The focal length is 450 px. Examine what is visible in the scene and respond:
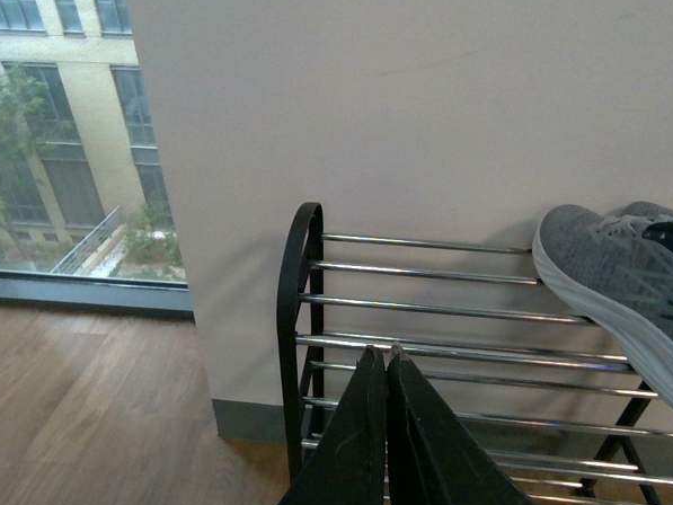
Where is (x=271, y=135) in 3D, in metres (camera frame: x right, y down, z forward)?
(-0.071, -0.126, 0.492)

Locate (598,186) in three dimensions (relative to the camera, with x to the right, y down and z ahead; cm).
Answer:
(28.4, -7.2, 48.3)

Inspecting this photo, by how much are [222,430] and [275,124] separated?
57.8 cm

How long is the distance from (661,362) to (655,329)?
2.4 centimetres

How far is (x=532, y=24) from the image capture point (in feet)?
1.345

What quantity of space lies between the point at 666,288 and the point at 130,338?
105.8 cm

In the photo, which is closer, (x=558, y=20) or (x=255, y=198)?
(x=558, y=20)

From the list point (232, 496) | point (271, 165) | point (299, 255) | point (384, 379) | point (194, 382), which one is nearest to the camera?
point (384, 379)

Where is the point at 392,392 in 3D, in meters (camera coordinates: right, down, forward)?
(0.010, 0.026, 0.082)

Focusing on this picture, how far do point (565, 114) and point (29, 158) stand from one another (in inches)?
42.94

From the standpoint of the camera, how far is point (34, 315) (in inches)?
45.00

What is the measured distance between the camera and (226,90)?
47.0cm

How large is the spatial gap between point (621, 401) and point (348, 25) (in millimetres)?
630

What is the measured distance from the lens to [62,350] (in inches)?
40.70

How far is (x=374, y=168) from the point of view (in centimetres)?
50.1

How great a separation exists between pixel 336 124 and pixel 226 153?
0.130m

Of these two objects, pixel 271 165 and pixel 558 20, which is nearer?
pixel 558 20

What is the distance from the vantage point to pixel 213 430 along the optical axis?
2.766 feet

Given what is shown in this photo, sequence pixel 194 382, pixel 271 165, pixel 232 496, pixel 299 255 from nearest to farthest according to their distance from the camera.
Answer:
pixel 299 255 → pixel 271 165 → pixel 232 496 → pixel 194 382

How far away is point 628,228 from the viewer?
356 mm

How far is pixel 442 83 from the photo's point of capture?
0.446 meters

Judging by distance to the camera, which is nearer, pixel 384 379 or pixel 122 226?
pixel 384 379

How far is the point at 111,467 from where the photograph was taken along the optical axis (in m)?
0.777
